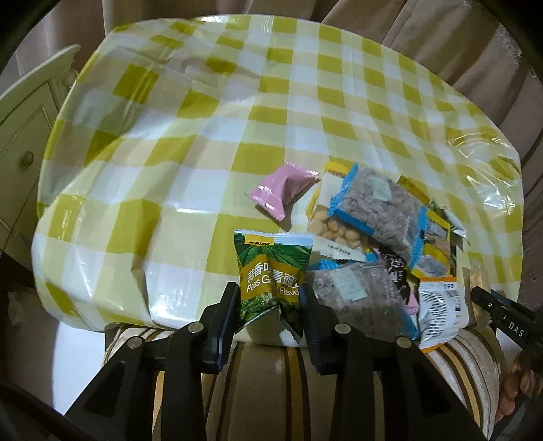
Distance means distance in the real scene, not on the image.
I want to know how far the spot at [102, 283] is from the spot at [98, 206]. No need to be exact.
~9cm
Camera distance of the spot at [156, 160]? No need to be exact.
Close to 21cm.
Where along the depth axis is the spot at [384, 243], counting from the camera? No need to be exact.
The camera is 15cm from the spot at [384, 243].
